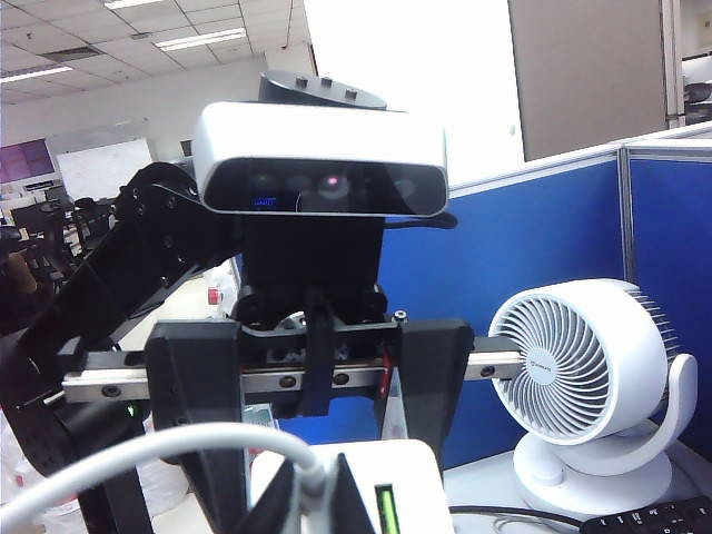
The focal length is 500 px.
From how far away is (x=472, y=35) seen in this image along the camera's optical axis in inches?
76.24

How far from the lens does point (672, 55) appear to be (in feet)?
6.244

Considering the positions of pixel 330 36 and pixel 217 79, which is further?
pixel 217 79

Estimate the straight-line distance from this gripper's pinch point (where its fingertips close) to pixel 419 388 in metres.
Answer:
0.089

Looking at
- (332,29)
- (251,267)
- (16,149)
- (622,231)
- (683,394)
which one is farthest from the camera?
(16,149)

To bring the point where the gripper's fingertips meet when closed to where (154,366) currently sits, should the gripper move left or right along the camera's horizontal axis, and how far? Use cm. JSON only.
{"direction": "left", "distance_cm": 5.9}

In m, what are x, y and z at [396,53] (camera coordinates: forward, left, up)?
(1.930, -0.130, 0.804)

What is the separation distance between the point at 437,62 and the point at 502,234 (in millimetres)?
1443

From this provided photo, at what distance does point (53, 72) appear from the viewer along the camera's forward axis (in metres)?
5.545

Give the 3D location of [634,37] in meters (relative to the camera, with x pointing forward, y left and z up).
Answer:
(1.905, -1.022, 0.856)

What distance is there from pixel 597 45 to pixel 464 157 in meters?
0.638

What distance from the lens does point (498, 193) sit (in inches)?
27.40

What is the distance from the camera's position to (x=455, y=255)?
2.299 feet

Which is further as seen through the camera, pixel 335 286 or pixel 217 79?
pixel 217 79

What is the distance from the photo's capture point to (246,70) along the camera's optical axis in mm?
5909

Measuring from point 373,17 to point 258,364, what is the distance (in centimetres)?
196.0

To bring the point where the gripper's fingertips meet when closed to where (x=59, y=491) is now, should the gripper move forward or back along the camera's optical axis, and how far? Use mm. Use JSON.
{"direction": "back", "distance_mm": 37}

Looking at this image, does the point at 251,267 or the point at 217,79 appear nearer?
the point at 251,267

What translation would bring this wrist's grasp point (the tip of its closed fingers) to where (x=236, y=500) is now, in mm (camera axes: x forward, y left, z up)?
(54, 28, -32)

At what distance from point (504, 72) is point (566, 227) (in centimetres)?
145.2

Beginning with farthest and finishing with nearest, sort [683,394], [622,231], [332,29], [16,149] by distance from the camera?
[16,149] → [332,29] → [622,231] → [683,394]

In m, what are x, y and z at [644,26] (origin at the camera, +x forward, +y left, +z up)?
(1.890, -1.053, 0.893)

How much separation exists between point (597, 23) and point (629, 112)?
357 mm

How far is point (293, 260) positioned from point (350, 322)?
0.035 metres

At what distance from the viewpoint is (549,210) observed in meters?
0.718

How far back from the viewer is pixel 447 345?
0.181m

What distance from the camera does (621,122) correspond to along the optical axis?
2002mm
